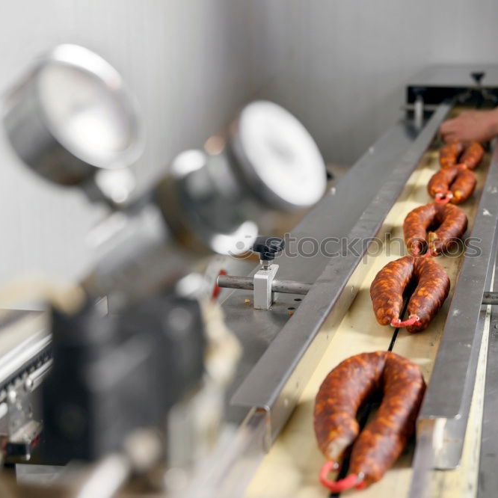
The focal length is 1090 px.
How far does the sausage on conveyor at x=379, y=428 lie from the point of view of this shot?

1.32 meters.

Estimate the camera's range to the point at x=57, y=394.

0.87 meters.

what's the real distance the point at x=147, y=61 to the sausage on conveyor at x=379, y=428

1.95 meters.

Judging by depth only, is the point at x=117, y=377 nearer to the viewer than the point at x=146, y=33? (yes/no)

Yes.

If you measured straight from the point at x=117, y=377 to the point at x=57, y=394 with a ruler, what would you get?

0.05 meters.

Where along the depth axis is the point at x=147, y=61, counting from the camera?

3.02 meters.

